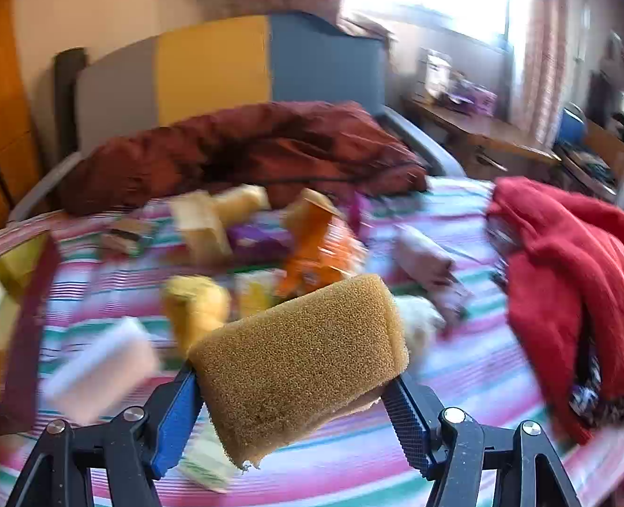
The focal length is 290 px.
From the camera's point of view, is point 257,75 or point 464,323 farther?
point 257,75

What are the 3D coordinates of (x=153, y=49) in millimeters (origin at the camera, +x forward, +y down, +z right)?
(700, -724, -520)

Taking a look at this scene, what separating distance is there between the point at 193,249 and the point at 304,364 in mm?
237

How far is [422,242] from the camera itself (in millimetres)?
289

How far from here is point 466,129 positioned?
0.762m

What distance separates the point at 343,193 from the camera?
39.8 centimetres

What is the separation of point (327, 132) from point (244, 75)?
23.87 inches

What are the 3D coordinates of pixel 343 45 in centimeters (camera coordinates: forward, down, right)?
(77.4, -68.9, 11.7)

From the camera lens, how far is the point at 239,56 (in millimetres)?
756

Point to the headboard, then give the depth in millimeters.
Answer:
(219, 67), 764 millimeters

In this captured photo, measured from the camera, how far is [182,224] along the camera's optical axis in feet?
0.913

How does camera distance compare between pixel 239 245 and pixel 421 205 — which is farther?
pixel 421 205

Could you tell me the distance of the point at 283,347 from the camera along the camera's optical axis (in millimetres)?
92

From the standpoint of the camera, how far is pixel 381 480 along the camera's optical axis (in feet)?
0.489

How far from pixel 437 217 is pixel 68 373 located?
18.15 inches

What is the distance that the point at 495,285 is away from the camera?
0.983 ft

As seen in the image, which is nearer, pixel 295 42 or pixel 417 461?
pixel 417 461

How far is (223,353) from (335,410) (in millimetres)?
43

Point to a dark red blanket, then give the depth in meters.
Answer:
(248, 152), 0.412 meters

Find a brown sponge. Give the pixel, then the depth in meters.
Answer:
(302, 359), 0.090 meters

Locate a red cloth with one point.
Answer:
(577, 288)
